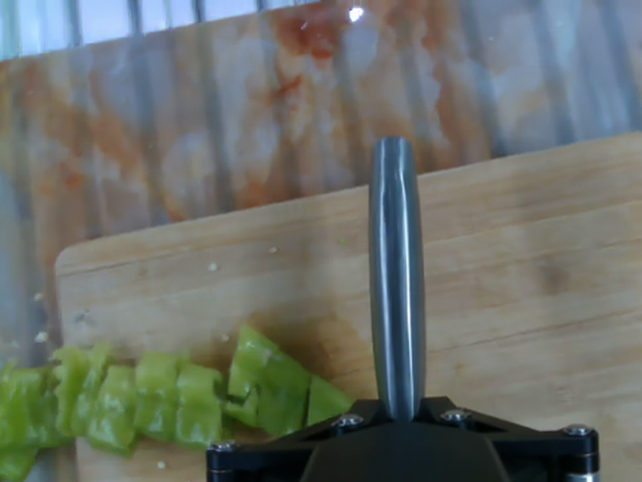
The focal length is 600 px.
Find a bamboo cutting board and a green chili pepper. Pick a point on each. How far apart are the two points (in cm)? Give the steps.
Bamboo cutting board: pixel (565, 342), depth ≈ 31.5 cm
Green chili pepper: pixel (113, 437), depth ≈ 30.5 cm
Gap across the image ≈ 23.5 cm
Depth gap = 31.5 - 30.5 = 1.0 cm
Total distance = √(gap across the image² + depth gap²) = √(23.5² + 1.0²) = 23.5 cm
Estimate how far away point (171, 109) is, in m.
0.368
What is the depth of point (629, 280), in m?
0.318
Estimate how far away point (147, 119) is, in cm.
36.8
